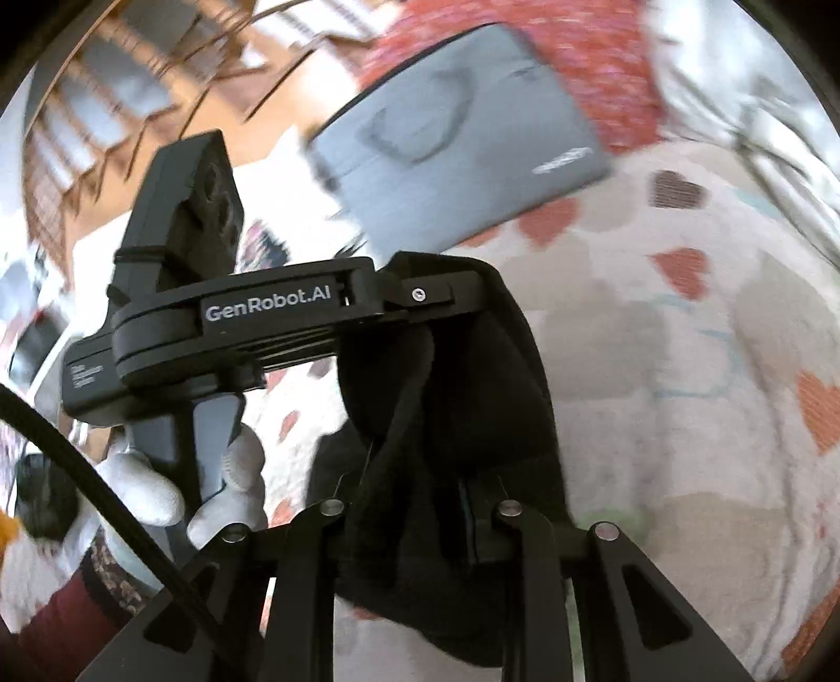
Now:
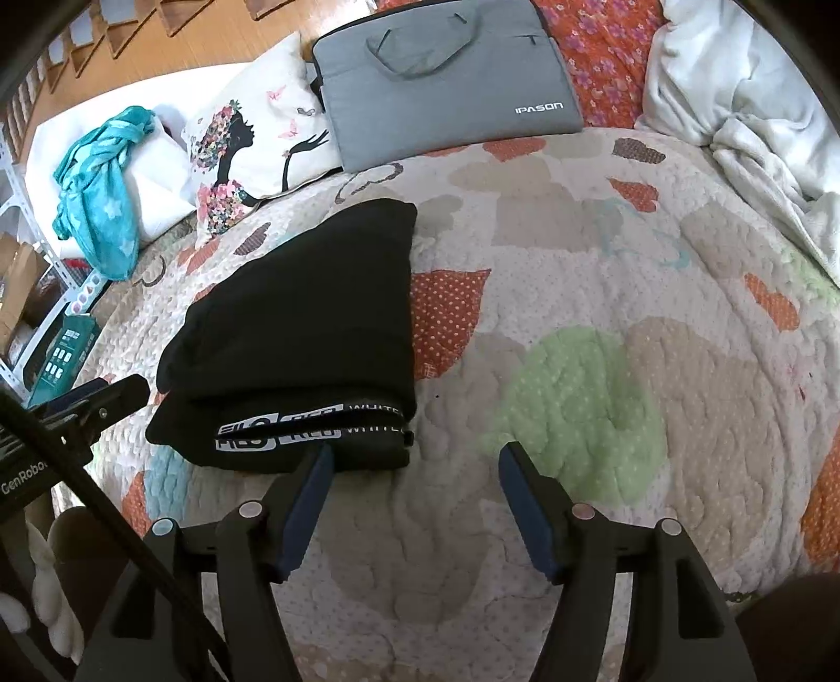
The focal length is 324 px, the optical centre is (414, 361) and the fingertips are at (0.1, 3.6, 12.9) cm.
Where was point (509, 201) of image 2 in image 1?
[555, 324]
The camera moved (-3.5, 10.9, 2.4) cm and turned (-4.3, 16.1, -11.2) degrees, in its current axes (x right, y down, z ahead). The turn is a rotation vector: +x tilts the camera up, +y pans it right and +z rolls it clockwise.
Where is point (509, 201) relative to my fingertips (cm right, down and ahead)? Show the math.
Same point in image 1: (555, 324)
Lens distortion: too large to triangulate
Estimated depth ≈ 26.0 cm
Right of the camera ≈ 8.6 cm
Down from the camera ≈ -14.6 cm
Offset = (right, down, depth) - fingertips = (8.6, -14.6, 26.0) - (0.1, 3.6, 12.9) = (8.5, -18.2, 13.1) cm
Between the fingers? no
